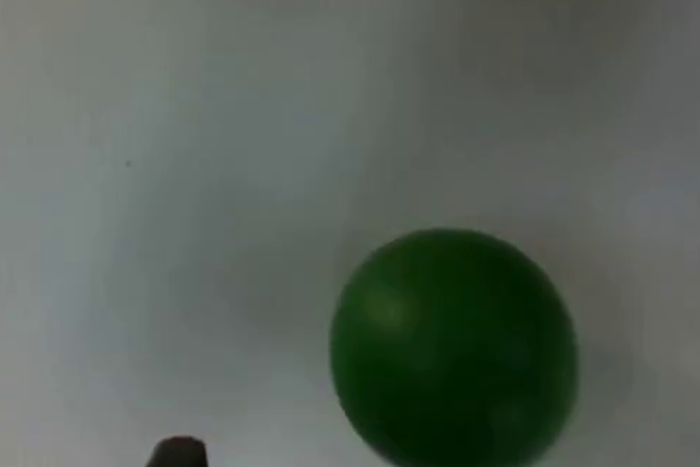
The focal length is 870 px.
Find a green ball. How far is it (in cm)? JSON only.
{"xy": [453, 342], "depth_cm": 14.1}
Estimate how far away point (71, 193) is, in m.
0.184
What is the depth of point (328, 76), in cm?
18.2
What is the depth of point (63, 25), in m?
0.184
